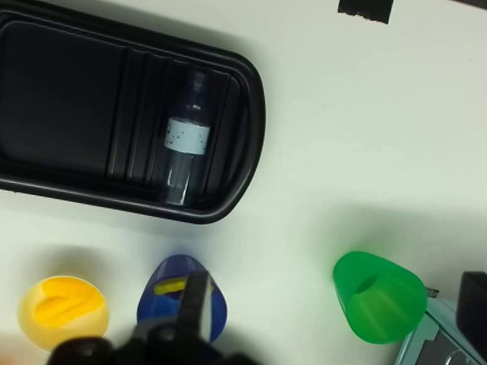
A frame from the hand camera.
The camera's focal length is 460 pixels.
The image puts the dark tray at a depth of 397 millimeters.
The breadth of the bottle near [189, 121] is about 36 millimeters.
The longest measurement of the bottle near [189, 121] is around 119 millimeters.
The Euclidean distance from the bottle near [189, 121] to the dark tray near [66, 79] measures 113 millimeters.
